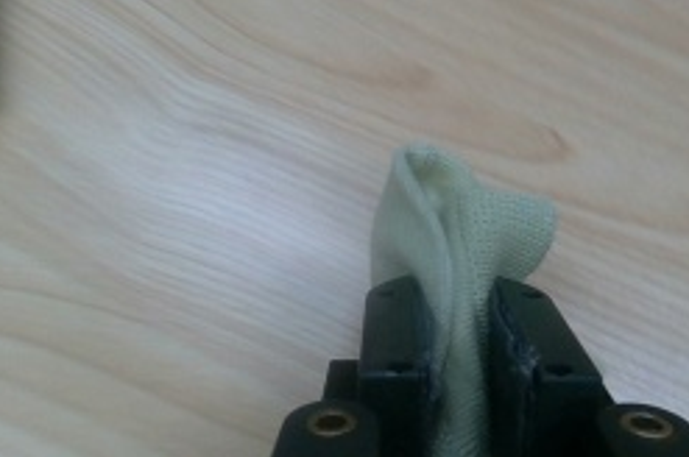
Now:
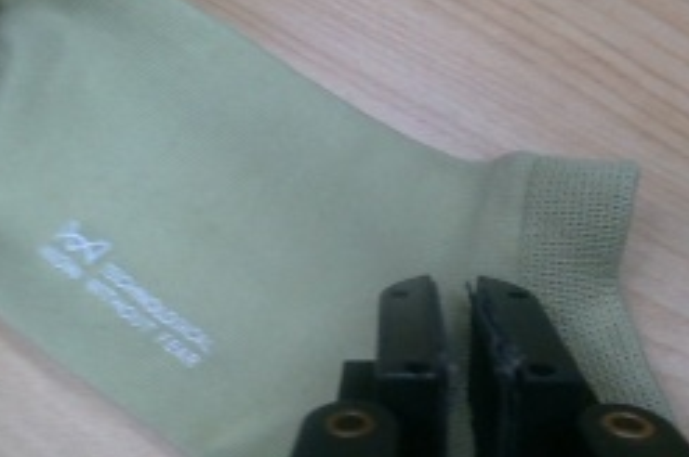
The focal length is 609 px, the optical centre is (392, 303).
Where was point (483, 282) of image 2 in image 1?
moved
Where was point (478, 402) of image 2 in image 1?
on the gripper
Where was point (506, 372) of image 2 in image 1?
on the gripper
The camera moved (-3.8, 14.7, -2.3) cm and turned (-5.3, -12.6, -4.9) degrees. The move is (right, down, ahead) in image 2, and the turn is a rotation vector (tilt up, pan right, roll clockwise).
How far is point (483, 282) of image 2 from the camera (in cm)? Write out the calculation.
Match in image 1: it moved, so can't triangulate
Depth ≈ 9.6 cm
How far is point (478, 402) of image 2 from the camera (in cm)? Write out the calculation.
Match in image 1: it moves with the camera, so can't triangulate
Depth ≈ 8.9 cm
